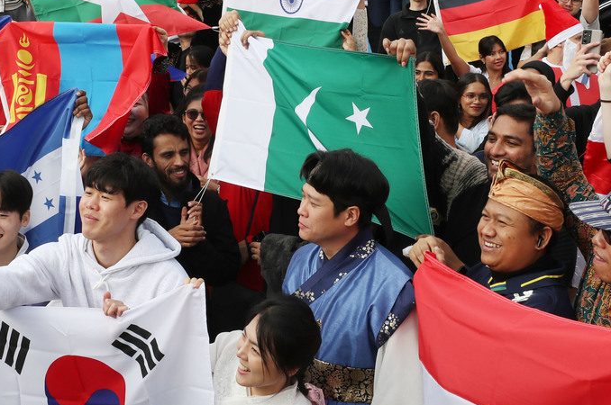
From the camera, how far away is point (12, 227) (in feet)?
12.3

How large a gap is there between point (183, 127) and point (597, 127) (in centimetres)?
205

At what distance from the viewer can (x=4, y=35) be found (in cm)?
579

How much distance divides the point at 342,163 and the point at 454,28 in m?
3.80

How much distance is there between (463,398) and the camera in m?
3.06

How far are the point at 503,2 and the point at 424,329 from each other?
420 centimetres

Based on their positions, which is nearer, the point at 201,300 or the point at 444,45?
the point at 201,300

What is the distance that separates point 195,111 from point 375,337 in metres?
2.41

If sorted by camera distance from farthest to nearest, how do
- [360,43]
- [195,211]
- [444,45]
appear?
[360,43], [444,45], [195,211]

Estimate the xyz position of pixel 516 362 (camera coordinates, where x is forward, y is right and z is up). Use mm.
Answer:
(2934, 665, -501)

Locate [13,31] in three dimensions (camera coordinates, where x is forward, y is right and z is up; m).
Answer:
(5.79, -1.87, 1.10)

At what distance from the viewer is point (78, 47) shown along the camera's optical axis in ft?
18.6

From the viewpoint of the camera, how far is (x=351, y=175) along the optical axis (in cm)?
333

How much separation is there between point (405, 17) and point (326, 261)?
3800 mm

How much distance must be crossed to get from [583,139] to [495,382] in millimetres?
2268

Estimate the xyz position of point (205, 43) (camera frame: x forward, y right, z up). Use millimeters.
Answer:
(8247, -914, 1448)

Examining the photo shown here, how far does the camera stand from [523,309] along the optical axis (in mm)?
2927

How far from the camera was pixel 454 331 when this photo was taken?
121 inches

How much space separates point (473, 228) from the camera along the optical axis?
419cm

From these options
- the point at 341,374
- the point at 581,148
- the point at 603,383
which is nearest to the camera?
the point at 603,383

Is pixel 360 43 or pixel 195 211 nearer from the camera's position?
pixel 195 211

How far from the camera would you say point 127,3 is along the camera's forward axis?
7.00 meters

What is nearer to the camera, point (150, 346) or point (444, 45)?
point (150, 346)
